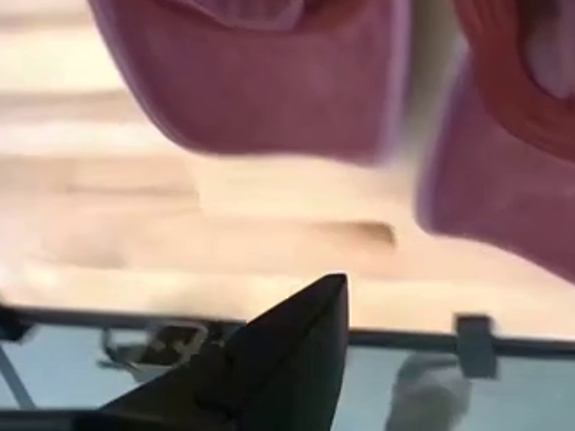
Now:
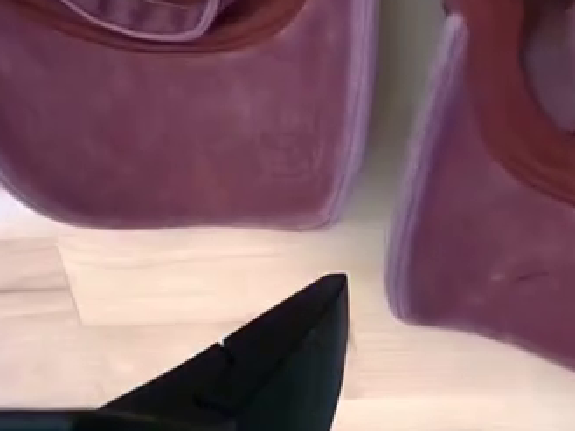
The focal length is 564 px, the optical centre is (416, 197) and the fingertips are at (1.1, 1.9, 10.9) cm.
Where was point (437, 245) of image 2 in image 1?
[454, 181]
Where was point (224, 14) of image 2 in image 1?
[303, 14]
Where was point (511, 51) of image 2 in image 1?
[510, 52]
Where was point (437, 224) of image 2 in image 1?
[455, 167]
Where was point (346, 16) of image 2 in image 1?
[389, 28]
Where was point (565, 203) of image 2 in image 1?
[552, 155]
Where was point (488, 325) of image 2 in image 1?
[494, 238]
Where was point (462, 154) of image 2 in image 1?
[473, 121]
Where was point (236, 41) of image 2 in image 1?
[311, 28]
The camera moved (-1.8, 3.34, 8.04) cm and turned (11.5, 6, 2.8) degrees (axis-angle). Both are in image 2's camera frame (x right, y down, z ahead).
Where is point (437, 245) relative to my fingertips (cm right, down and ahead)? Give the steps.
In image 1: (454, 181)
Lens distortion: small
With the camera's turn undone = (454, 181) rotated by (-11.5, -6, -2.8) degrees = (397, 295)
Shift in y = 295 − 245 = 50 px
Pixels from centre = 295 − 197 = 98 px
Depth = (focal length × move down − pixels from centre × move ahead) / shift = (564 × 3.34 − 98 × 8.04) / 50 = (1883.76 − 787.92) / 50 = 1095.84 / 50 = 21.9 cm
Right of the camera = (x − centre x) × depth / focal length = (437 − 416) × 21.9 / 564 = 0.8 cm
Down from the camera = (y − centre y) × depth / focal length = (245 − 197) × 21.9 / 564 = 1.9 cm
From the fingertips = (right, down, depth) − fingertips = (0.8, 1.9, 21.9) − (1.1, 1.9, 10.9) = (-0.3, 0.0, 11.0) cm
Would the fingertips close on that exact spot? no
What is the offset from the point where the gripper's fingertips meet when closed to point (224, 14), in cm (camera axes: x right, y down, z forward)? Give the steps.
In image 1: (303, 14)
Lens distortion: small
With the camera's turn undone = (303, 14) rotated by (-11.5, -6, -2.8) degrees = (240, 137)
Shift in y = 137 − 14 = 123 px
Pixels from centre = 137 − 197 = -60 px
Depth = (focal length × move down − pixels from centre × move ahead) / shift = (564 × 3.34 − (-60) × 8.04) / 123 = (1883.76 − (-482.4)) / 123 = 2366.16 / 123 = 19.2 cm
Right of the camera = (x − centre x) × depth / focal length = (224 − 416) × 19.2 / 564 = -6.5 cm
Down from the camera = (y − centre y) × depth / focal length = (14 − 197) × 19.2 / 564 = -6.2 cm
From the fingertips = (right, down, depth) − fingertips = (-6.5, -6.2, 19.2) − (1.1, 1.9, 10.9) = (-7.6, -8.1, 8.3) cm
Would the fingertips close on that exact spot? no
